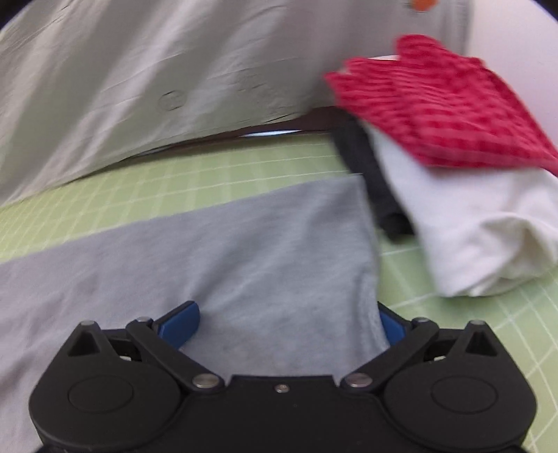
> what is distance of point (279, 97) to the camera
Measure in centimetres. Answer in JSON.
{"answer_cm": 30.7}
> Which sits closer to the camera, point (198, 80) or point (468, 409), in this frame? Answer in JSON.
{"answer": "point (468, 409)"}
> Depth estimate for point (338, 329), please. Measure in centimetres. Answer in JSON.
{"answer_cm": 13.4}
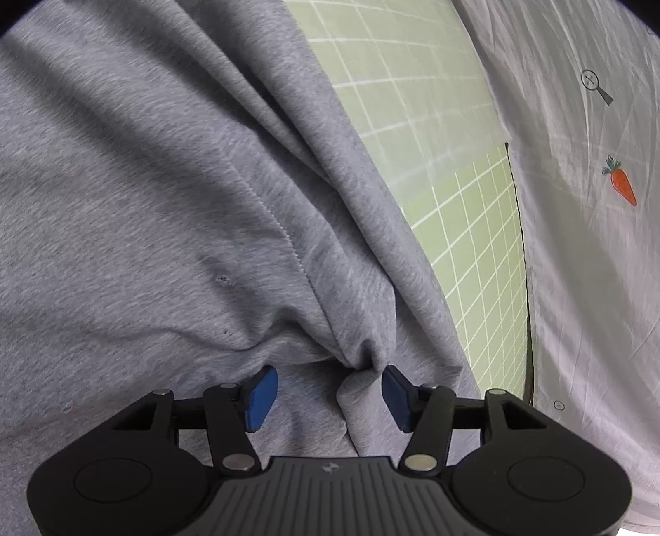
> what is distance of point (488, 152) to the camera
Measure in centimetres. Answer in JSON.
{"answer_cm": 29.3}
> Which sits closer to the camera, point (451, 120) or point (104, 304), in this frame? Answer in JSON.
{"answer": "point (104, 304)"}
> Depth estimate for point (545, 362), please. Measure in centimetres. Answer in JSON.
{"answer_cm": 45.5}
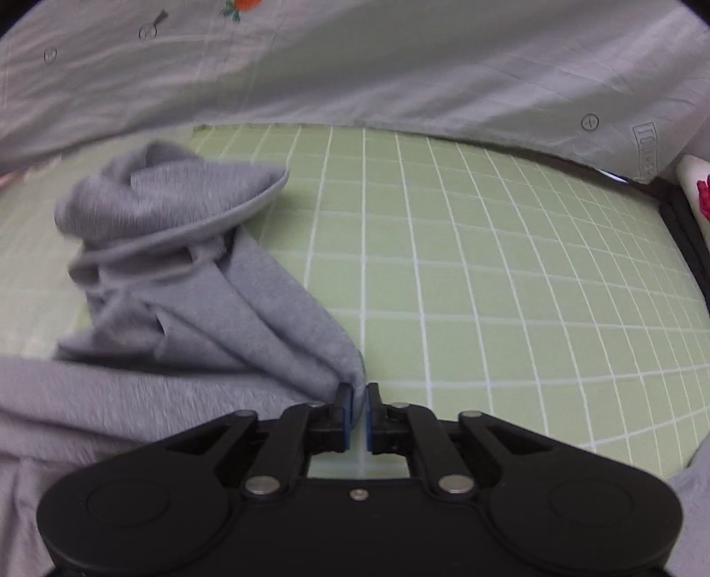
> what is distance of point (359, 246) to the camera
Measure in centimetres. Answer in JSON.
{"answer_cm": 23.7}
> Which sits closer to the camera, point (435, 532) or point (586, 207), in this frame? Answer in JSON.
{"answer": "point (435, 532)"}
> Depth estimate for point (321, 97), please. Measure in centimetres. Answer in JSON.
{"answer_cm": 33.4}
